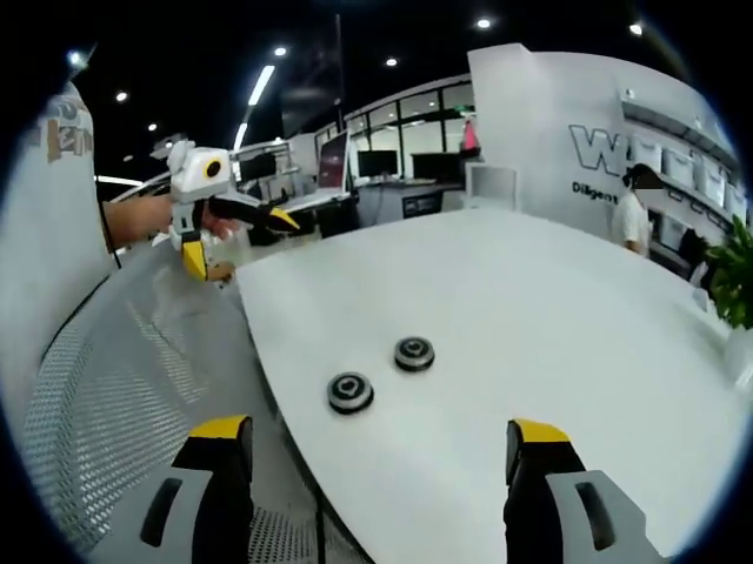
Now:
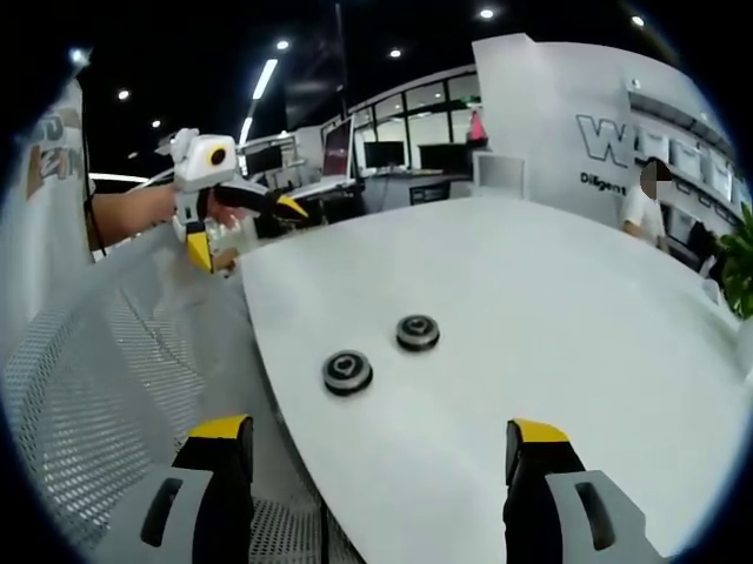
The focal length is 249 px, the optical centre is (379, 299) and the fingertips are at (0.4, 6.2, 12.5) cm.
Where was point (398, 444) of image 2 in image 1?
[400, 459]
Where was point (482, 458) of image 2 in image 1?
[479, 473]
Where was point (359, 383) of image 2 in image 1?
[362, 403]
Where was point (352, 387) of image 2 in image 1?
[355, 406]
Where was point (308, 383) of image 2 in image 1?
[313, 402]
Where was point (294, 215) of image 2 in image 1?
[287, 228]
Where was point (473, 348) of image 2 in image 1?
[466, 367]
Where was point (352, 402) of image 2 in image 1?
[355, 420]
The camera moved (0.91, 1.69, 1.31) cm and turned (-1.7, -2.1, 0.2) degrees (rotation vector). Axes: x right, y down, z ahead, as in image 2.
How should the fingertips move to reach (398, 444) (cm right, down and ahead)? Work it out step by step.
In image 1: (400, 459)
Lens distortion: too large to triangulate
Estimated depth ≈ 15.9 cm
Right of the camera ≈ 1.4 cm
Down from the camera ≈ 10.6 cm
Offset = (right, down, depth) - fingertips = (1.4, 10.6, 15.9) - (0.4, 6.2, 12.5) = (1.0, 4.4, 3.4) cm
Would the fingertips close on that exact spot? no
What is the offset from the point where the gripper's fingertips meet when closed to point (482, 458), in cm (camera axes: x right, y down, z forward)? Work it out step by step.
In image 1: (479, 473)
Lens distortion: too large to triangulate
Estimated depth ≈ 13.9 cm
Right of the camera ≈ 7.3 cm
Down from the camera ≈ 11.4 cm
Offset = (right, down, depth) - fingertips = (7.3, 11.4, 13.9) - (0.4, 6.2, 12.5) = (6.9, 5.2, 1.4) cm
Would the fingertips close on that exact spot? no
